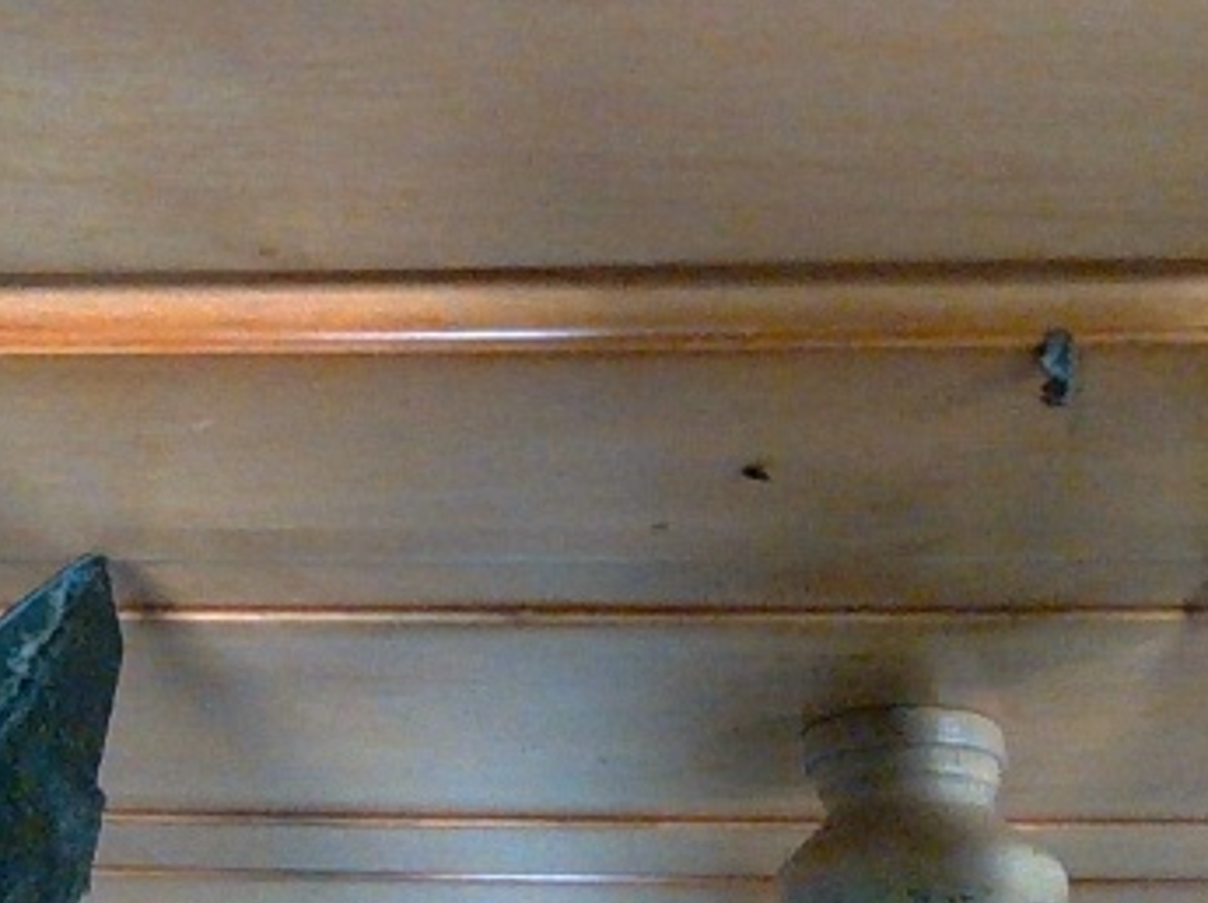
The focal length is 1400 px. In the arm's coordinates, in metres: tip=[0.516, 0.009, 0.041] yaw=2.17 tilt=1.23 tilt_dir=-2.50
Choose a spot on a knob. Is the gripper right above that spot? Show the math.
Knob: pixel (926, 869)
Where the gripper would land: (657, 584)
Error right in the image: about 0.020 m
Error up in the image: about -0.013 m
Image right, in the arm's axes = (cos(yaw), sin(yaw)) = (cos(2.17), sin(2.17)) = (-0.564, 0.826)
Image up, in the arm's axes = (-sin(yaw), cos(yaw)) = (-0.826, -0.564)
Move = error right * image right + error up * image up = 0.020 * (-0.564, 0.826) + (-0.013) * (-0.826, -0.564) = (-0.001, 0.024) m
Goal = tip + move = (0.516, 0.009) + (-0.001, 0.024) = (0.515, 0.033) m
Length of the move = sqrt((-0.001)^2 + 0.024^2) = 0.024 m
Lined up (within 0.02 m)? 0.024 >= 0.02, so no
